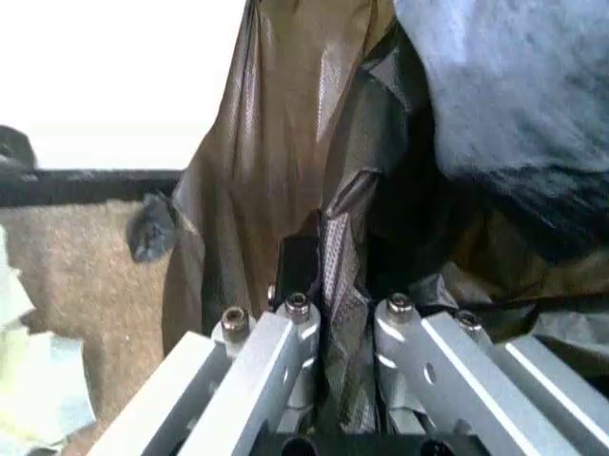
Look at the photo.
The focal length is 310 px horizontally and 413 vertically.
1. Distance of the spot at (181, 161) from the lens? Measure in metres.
Around 0.414 metres
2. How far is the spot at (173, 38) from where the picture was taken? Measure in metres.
Around 0.293 metres
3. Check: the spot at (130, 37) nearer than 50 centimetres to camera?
Yes
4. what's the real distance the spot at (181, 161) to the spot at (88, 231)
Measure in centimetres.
Around 14.4 centimetres
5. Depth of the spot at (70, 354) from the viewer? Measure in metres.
Around 0.319 metres
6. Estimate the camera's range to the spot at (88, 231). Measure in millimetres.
Around 412 millimetres
